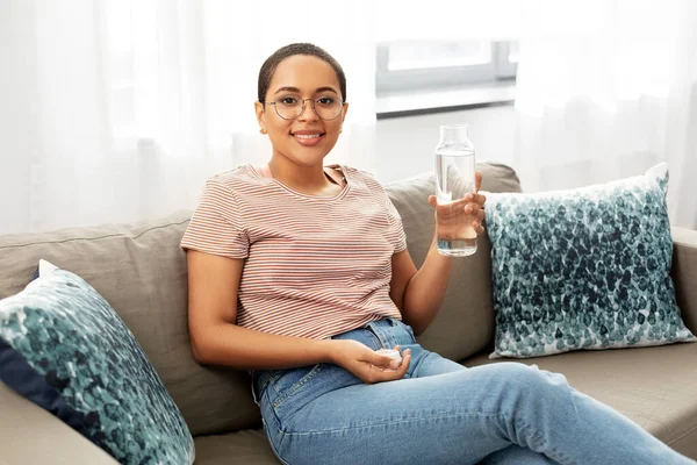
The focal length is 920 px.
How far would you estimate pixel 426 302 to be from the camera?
1.97 meters

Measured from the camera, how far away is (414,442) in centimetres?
152

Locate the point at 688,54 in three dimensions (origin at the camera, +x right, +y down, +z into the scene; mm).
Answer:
(1268, -665, 3451)

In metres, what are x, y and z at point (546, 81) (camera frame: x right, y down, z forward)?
(0.66, -0.50, 3.10)

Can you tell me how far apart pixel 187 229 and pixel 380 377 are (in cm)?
46

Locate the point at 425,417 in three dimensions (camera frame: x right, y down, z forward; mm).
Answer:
(127, 304, 1520)

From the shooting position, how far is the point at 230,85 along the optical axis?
7.54 ft

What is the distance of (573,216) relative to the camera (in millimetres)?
2209

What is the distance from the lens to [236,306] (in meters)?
1.74

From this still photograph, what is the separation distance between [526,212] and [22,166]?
45.4 inches

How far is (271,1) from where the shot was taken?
7.61 ft

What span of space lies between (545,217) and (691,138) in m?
1.64

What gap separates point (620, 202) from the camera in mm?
2242

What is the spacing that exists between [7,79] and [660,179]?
1557mm

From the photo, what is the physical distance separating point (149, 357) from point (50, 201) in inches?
21.0

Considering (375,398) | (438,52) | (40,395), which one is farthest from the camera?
(438,52)

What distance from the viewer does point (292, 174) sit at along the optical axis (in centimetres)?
187

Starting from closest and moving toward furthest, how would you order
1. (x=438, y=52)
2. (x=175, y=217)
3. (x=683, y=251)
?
(x=175, y=217) → (x=683, y=251) → (x=438, y=52)

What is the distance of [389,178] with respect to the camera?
2.93 m

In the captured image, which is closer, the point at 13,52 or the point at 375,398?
the point at 375,398

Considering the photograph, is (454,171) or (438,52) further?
(438,52)

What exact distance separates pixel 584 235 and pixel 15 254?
50.2 inches

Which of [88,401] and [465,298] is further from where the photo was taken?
[465,298]
